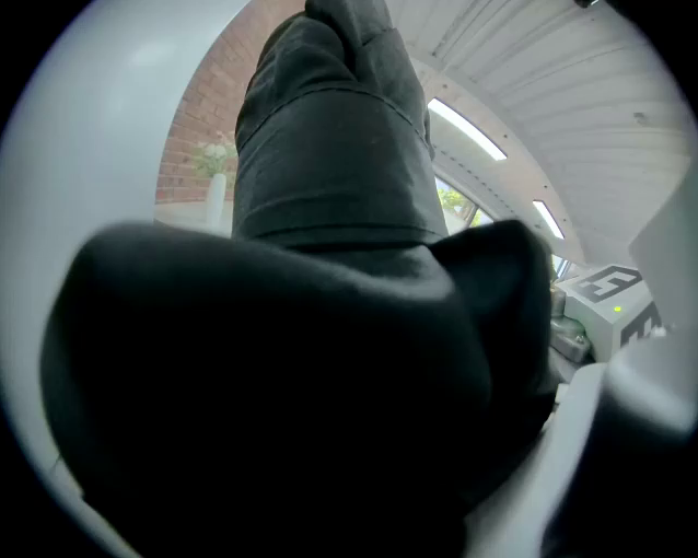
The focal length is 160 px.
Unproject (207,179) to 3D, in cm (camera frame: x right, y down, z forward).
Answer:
(-55.2, -38.4, 46.9)

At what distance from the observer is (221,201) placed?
21.52 inches

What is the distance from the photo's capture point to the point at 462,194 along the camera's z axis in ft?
10.73

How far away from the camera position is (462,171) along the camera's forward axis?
9.234 ft

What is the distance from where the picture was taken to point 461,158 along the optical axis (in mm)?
2547

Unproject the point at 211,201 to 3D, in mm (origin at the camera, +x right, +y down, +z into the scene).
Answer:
(-542, -303, 508)

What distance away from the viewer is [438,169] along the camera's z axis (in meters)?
2.87

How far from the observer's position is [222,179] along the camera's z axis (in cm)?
49.7

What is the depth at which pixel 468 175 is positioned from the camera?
9.335 feet

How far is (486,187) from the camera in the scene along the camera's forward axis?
292.2cm

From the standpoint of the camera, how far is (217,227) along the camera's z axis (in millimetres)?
561
